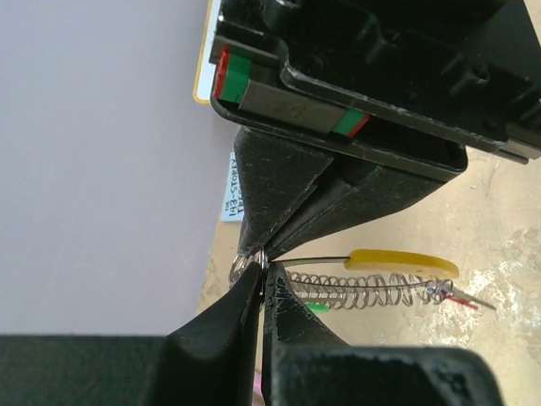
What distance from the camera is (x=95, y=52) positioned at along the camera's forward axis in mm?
570

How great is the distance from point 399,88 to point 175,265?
622mm

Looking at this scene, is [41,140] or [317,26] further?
[41,140]

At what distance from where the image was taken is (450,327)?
0.371 metres

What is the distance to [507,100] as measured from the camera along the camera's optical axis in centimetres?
7.6

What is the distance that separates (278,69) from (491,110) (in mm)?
46

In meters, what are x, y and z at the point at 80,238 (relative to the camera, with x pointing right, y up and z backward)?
(-0.277, -0.051, -0.540)

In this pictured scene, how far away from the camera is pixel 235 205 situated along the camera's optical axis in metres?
0.650

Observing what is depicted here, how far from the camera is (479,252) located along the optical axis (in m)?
0.375

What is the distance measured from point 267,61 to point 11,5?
0.600m

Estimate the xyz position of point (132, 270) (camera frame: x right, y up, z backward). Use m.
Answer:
(-0.221, -0.108, -0.592)

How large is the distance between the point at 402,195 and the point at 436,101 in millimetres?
32

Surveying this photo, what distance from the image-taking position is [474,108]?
0.072 m

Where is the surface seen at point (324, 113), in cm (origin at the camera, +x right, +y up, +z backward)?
(1.0, 1.7, -6.9)

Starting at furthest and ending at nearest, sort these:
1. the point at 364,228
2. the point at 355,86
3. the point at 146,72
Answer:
the point at 146,72 > the point at 364,228 > the point at 355,86

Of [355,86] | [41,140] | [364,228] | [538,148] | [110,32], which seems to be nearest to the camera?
[355,86]

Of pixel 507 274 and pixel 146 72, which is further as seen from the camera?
pixel 146 72

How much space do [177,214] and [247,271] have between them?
0.544 m

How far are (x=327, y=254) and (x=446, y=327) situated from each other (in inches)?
7.12

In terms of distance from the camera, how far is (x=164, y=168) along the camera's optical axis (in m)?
0.642

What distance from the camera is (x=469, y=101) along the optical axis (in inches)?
2.82

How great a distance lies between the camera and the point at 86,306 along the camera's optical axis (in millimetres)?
541

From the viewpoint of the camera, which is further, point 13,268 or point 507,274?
point 13,268
